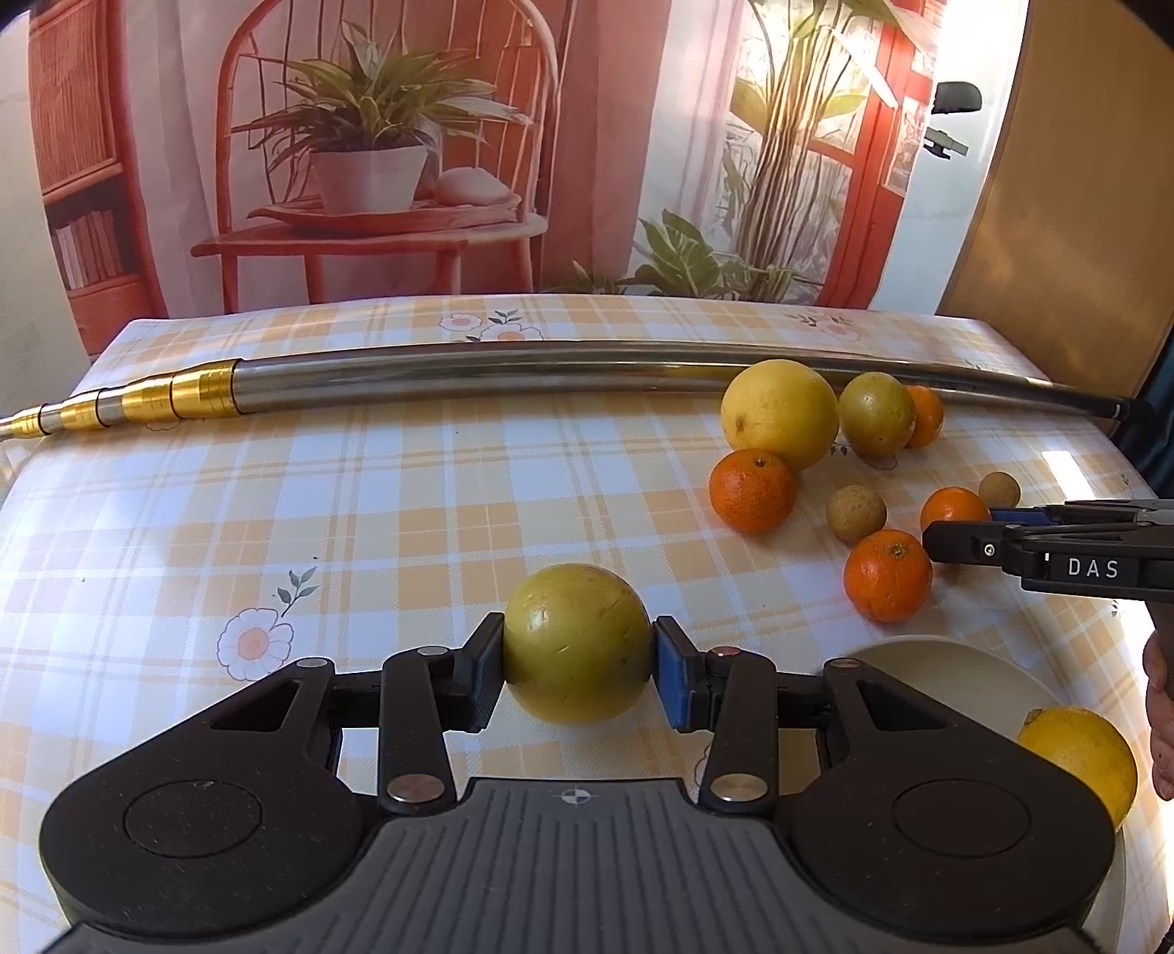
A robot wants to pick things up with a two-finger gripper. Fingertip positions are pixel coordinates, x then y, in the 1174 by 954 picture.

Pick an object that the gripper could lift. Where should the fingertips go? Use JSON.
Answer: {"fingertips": [[825, 545], [928, 636]]}

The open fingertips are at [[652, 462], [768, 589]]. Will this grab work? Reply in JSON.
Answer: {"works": false, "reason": "slips"}

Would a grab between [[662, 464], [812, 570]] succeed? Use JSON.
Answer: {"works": true}

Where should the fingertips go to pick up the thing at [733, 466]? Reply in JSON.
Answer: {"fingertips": [[680, 475], [811, 535]]}

